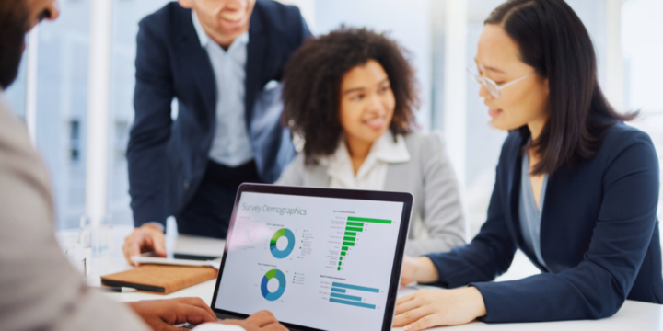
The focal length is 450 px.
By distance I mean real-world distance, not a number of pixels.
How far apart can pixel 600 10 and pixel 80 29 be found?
3.97 metres

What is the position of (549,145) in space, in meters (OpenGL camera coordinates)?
(0.54, 0.05, -1.11)

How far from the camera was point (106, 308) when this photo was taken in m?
0.39

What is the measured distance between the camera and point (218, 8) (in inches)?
66.3

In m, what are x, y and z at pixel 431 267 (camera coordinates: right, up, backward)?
(0.26, -0.26, -1.16)

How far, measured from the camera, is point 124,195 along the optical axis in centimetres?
407

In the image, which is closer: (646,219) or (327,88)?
(646,219)

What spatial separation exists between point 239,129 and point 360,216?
1312 millimetres

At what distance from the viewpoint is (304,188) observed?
868mm

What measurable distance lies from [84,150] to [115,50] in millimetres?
909

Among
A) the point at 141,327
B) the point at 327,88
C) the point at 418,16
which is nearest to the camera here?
the point at 141,327

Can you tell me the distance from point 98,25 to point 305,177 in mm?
2973

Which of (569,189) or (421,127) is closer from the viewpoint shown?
(569,189)

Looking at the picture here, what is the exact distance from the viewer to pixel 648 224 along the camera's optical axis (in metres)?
0.93

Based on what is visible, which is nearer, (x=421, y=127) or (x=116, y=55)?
(x=421, y=127)

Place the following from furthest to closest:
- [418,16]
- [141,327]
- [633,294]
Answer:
[418,16]
[633,294]
[141,327]

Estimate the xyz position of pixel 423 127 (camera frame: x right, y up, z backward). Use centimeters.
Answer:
(41, 17, -204)

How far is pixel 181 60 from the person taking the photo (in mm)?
1866

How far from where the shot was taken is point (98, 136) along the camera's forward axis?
3869 mm

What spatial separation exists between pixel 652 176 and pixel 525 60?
40 centimetres

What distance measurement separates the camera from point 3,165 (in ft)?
1.11

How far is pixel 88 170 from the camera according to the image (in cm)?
388

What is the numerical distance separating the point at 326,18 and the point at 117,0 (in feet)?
6.06
